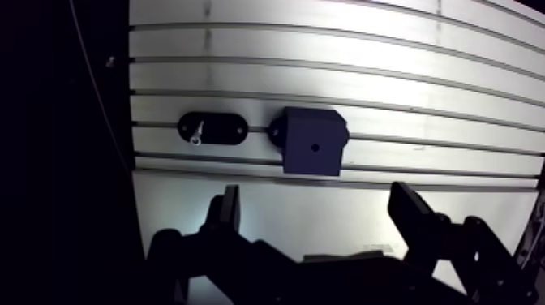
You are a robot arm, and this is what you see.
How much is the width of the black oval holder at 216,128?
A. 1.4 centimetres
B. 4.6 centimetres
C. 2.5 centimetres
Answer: B
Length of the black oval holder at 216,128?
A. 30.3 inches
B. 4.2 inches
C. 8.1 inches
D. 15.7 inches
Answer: B
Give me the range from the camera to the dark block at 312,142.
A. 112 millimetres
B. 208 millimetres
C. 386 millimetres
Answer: C
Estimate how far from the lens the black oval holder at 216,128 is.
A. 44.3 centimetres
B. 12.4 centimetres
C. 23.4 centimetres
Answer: A
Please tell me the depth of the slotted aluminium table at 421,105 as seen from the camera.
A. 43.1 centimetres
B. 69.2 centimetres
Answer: A
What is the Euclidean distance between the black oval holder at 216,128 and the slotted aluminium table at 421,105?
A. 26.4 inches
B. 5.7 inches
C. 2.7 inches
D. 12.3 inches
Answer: D
